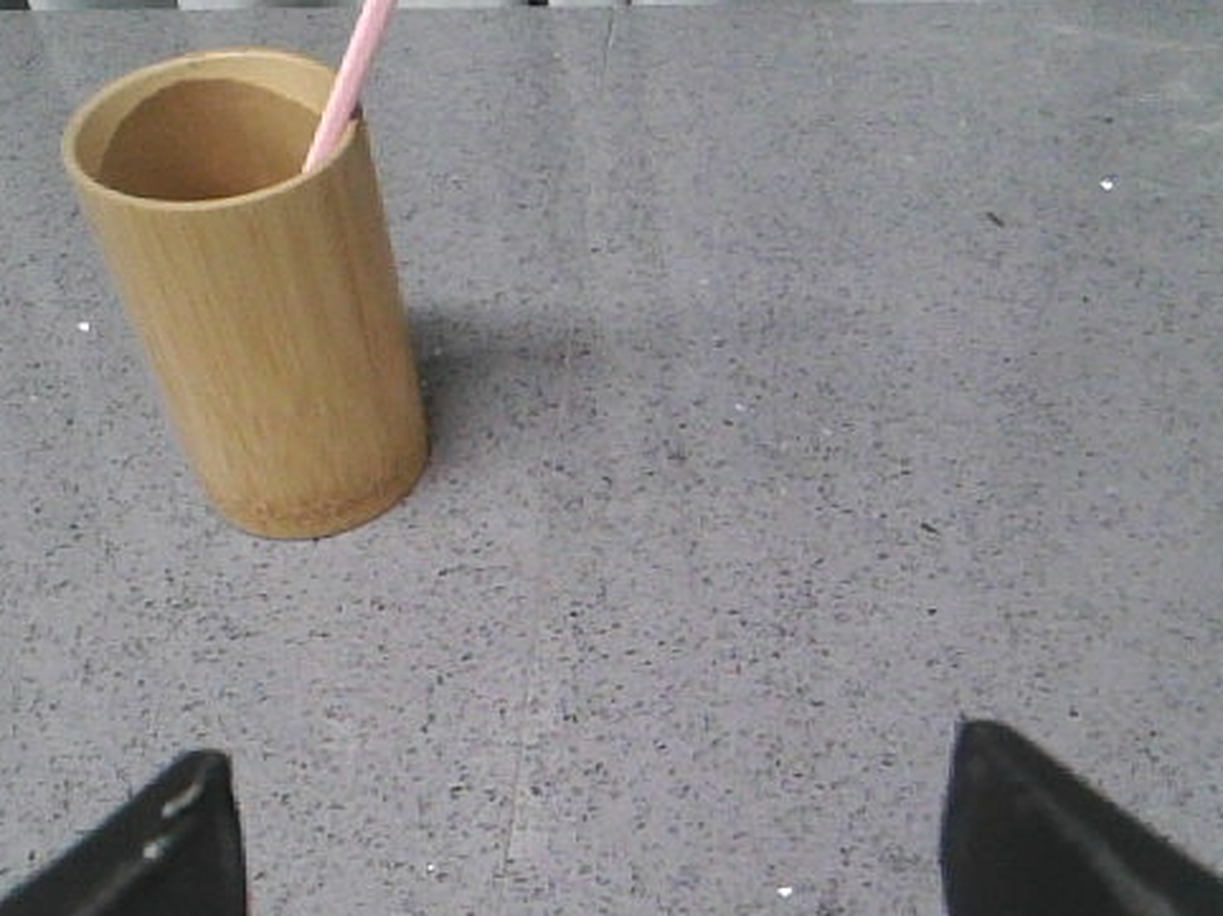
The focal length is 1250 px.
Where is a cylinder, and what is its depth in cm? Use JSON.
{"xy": [262, 293], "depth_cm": 33.0}
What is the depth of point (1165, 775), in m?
0.336
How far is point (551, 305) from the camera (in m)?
0.485
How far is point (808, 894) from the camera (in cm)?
31.7
